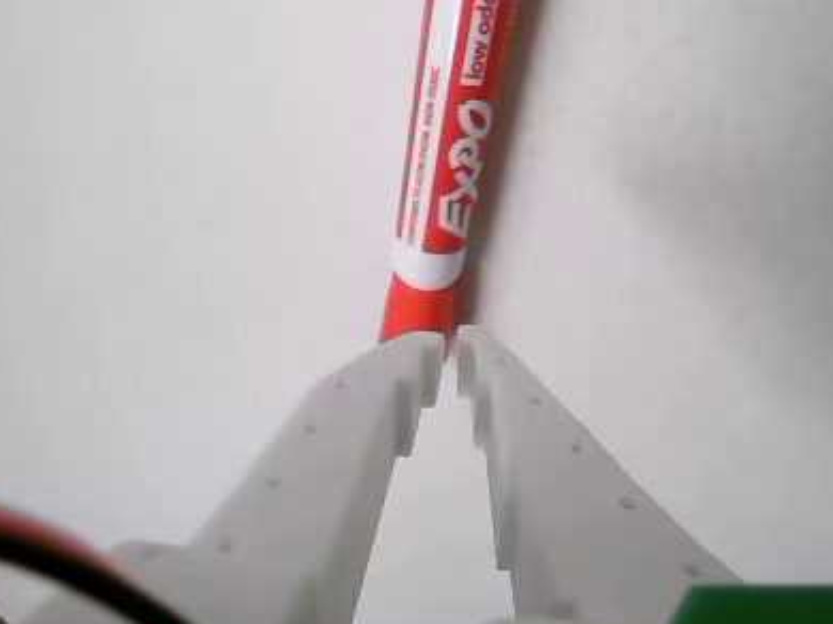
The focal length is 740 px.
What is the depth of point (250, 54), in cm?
16.3
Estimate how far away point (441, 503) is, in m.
0.21
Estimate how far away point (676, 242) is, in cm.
14.9
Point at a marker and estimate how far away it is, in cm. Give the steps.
Pixel: (466, 88)
Edges: (415, 81), (495, 98)
Size in pixels = sqrt((495 - 415)**2 + (98 - 81)**2) = 82 px
Actual size ~ 1.5 cm
Distance from the camera = focal length * actual size / size in pixels = 740 * 1.5 / 82 = 13.5 cm
